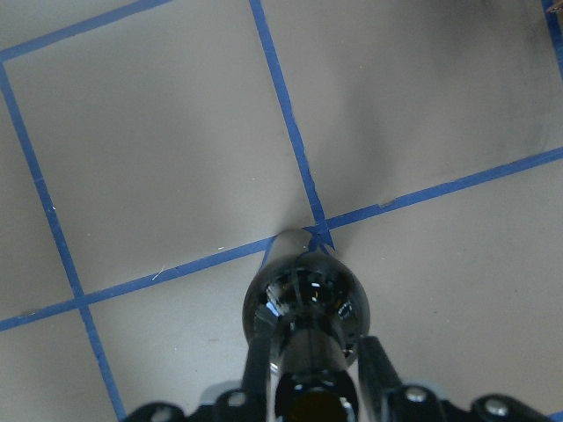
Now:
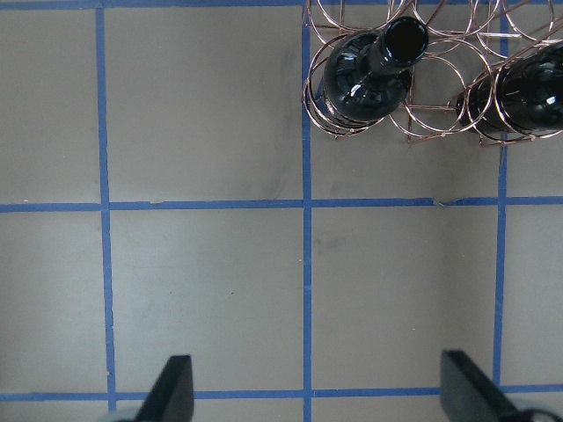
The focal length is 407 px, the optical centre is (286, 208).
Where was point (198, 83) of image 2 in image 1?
[400, 32]
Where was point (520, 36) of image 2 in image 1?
out of view
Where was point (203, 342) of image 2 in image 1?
[493, 363]
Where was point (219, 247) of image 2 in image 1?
[483, 236]
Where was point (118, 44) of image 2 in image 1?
[283, 14]
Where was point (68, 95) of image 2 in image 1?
[238, 100]
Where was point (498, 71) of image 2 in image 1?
out of view
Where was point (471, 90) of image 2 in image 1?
out of view
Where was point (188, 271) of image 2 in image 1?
[451, 278]
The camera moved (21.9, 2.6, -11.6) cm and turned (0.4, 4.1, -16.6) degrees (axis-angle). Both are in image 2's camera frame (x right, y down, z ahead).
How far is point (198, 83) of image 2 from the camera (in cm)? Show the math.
In image 1: (400, 32)
Lens distortion: small
Without the rotation = (400, 32) rotated by (-0.4, -4.1, 16.6) degrees = (413, 74)
Parallax in x = 413 − 198 = 215 px
Pixels from centre = 413 − 286 = 127 px
Depth = (focal length × move right − pixels from centre × move ahead) ÷ parallax = (407 × 21.9 − 127 × (-11.6)) ÷ 215 = (8913.3 − (-1473.2)) ÷ 215 = 10386.5 ÷ 215 = 48.3 cm
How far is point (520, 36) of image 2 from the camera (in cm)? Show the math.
In image 1: out of view, so can't triangulate
Depth ≈ 48.0 cm
